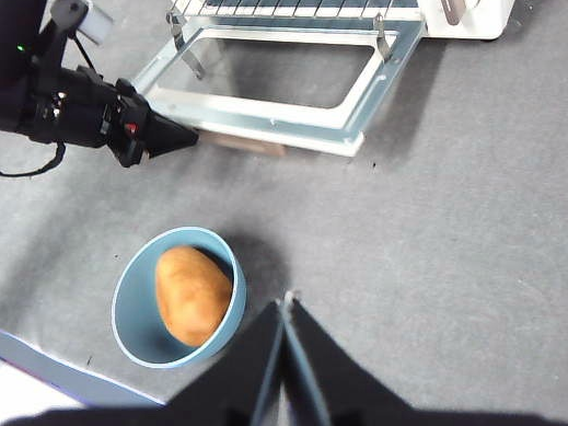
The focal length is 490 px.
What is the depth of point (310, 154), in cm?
49.0
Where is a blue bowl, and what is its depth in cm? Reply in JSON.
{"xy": [141, 333], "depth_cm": 42.9}
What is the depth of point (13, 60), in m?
0.359
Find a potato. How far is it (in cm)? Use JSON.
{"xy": [193, 289], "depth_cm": 39.9}
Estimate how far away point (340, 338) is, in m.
0.398
